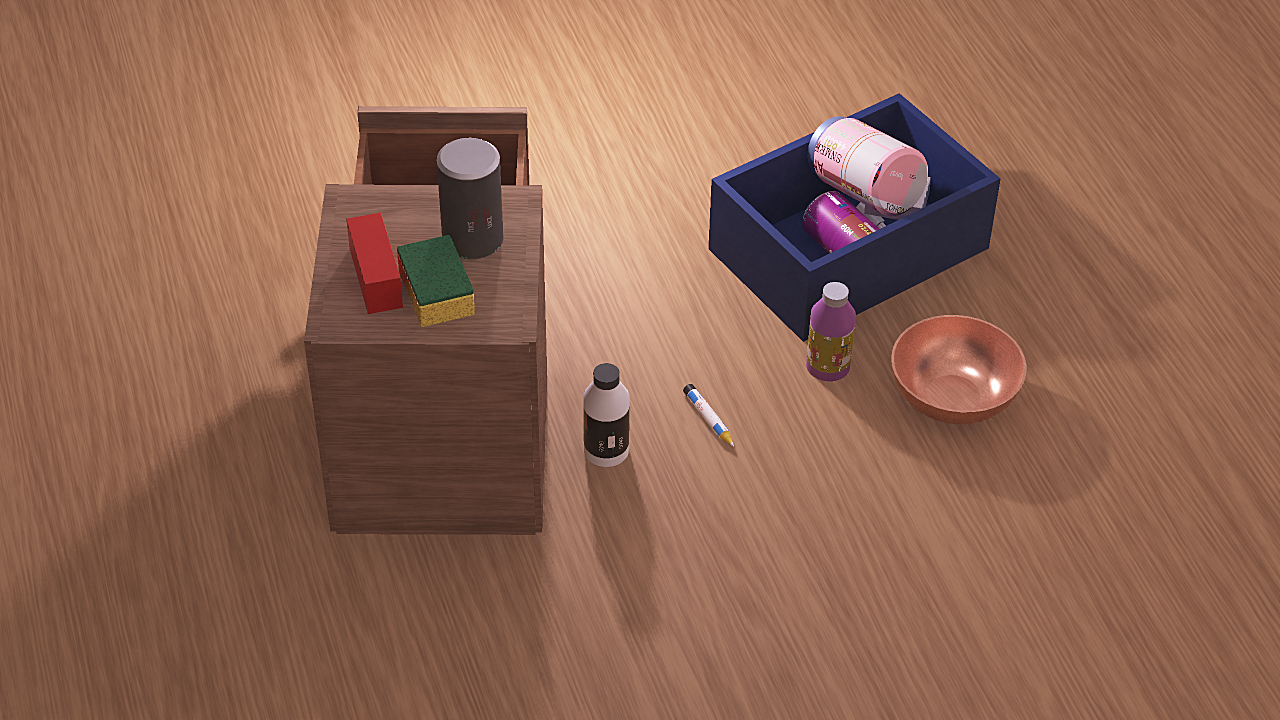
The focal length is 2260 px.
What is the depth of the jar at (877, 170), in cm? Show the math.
Physical size ~ 15.9 cm
Edge pixels: (812, 137), (922, 193)
Size in the image = sqrt((922 - 812)**2 + (193 - 137)**2) = 123 px
Depth = focal length * physical size / size in the image = 2260 * 15.9 / 123 = 292.1 cm
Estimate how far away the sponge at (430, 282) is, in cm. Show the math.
Physical size ~ 6.6 cm
Edge pixels: (407, 292), (464, 269)
Size in the image = sqrt((464 - 407)**2 + (292 - 269)**2) = 61 px
Depth = focal length * physical size / size in the image = 2260 * 6.6 / 61 = 244.5 cm
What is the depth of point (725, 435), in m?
2.654
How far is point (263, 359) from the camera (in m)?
2.748
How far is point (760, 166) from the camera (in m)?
2.829
